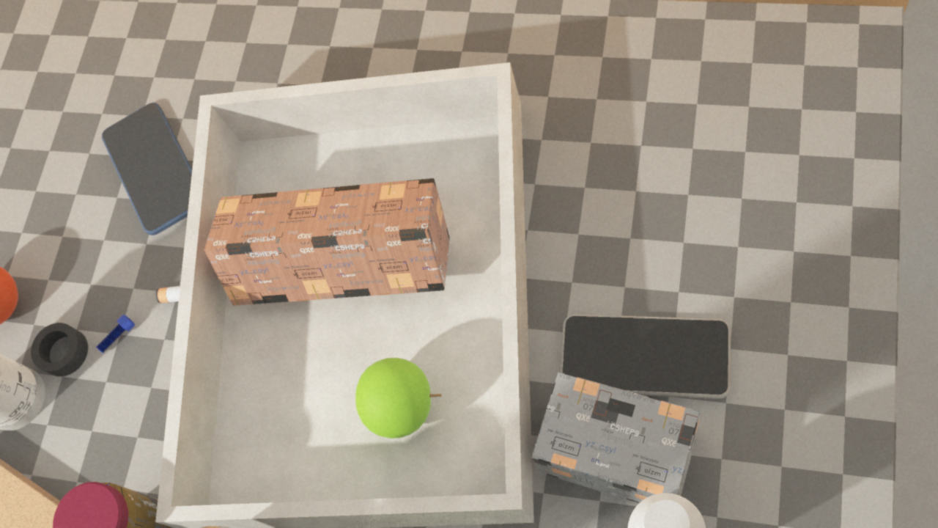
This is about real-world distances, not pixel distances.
dist point (315, 258) to point (702, 315):
34.0 centimeters
direct distance the box at pixel (330, 243)–the phone at pixel (650, 354):
29.0 centimeters
estimated depth of the box at pixel (330, 243):
87.8 centimeters
depth reading for point (245, 187):
102.0 centimeters
the phone at pixel (650, 354) depth value:
87.8 centimeters
straight-line distance point (266, 222) to point (286, 307):
9.8 centimeters
point (315, 258) distance from viewpoint:
89.3 centimeters
